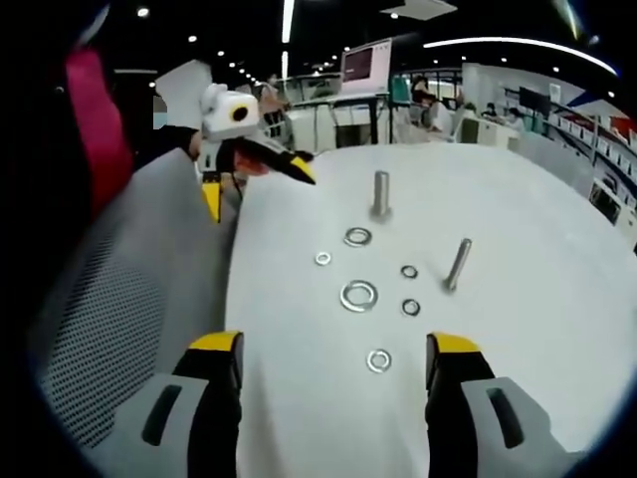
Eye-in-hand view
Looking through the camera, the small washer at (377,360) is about 14.2 centimetres away.
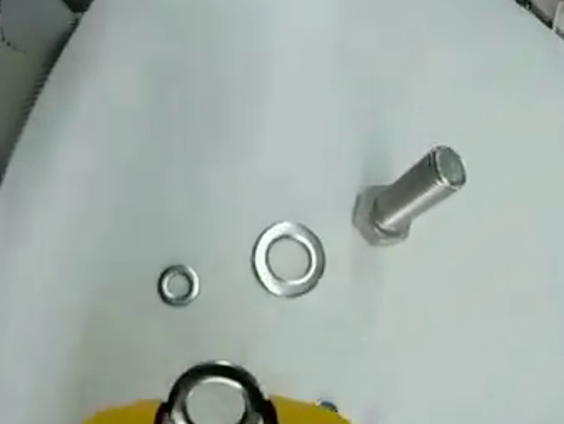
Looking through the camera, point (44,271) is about 14.3 centimetres away.
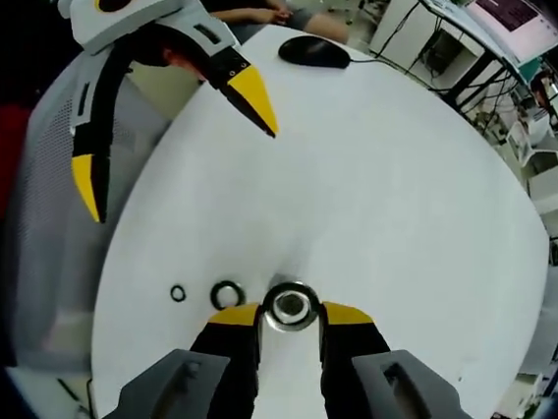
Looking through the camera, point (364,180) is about 22.2 centimetres away.
